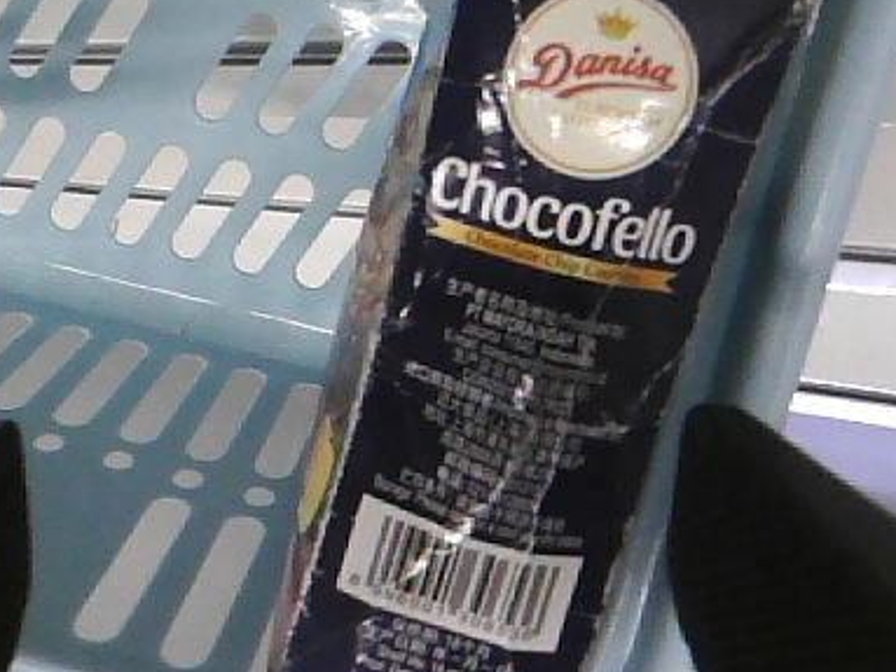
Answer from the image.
Please estimate how far the dark navy Chocofello box at x=555, y=366 lies ahead of the gripper tips along its pointing axis. (in cm) Roughly 2 cm.
does the gripper's pointing line pass within 1 cm of the dark navy Chocofello box at x=555, y=366 No.
